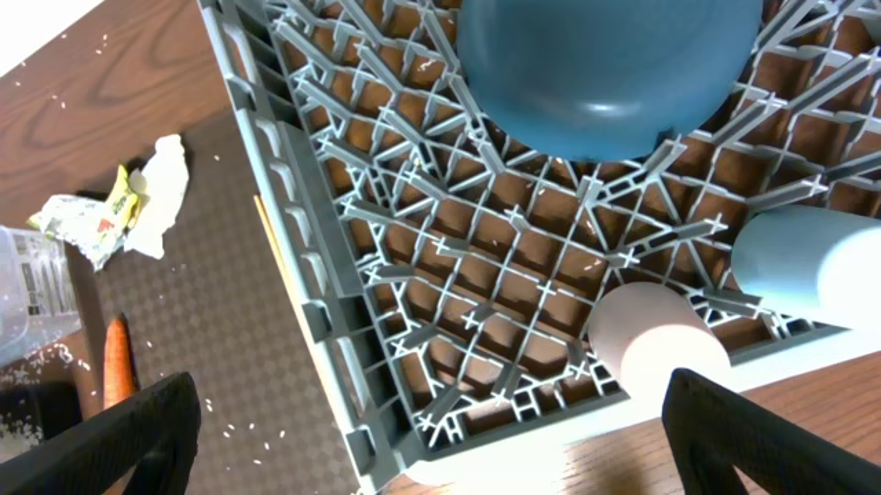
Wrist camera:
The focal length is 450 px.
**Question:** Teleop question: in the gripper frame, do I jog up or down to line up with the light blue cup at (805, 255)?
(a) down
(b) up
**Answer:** a

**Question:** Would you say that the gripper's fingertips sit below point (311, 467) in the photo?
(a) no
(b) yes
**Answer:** a

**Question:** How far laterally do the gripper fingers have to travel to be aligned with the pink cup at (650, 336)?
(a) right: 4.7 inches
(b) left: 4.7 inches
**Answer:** a

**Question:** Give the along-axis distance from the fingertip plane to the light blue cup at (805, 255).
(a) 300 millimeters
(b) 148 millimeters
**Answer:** b

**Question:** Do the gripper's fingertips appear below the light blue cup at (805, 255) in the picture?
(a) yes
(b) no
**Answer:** a

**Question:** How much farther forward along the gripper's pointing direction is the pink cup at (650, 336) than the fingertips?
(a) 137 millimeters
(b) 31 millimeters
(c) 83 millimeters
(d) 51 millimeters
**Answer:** a

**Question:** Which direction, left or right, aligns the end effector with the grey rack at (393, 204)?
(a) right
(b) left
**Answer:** b

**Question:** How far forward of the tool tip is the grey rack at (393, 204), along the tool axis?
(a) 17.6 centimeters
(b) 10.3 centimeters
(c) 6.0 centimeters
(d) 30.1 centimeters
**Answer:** d

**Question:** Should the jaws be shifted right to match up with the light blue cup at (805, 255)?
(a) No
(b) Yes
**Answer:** b

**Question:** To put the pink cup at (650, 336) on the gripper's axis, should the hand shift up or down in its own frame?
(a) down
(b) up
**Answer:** a

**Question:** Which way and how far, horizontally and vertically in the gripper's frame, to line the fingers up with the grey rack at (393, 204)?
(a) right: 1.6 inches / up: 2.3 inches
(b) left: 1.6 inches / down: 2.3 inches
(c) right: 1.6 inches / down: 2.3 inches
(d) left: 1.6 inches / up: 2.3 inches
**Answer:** b

